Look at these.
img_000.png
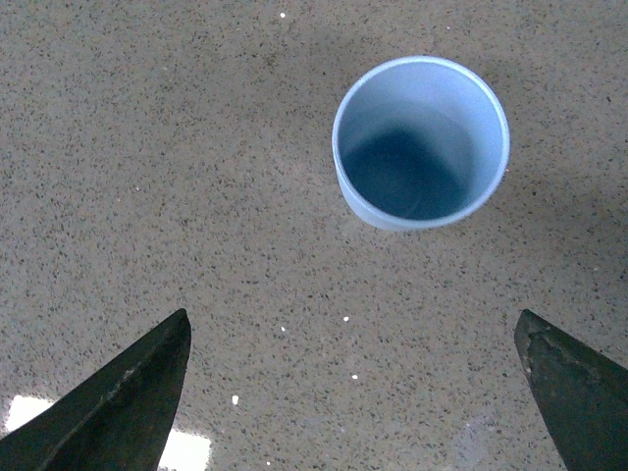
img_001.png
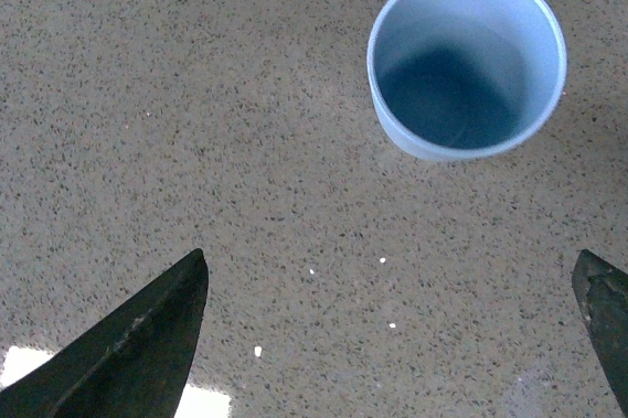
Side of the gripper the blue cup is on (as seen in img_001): right
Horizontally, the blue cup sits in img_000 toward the right.
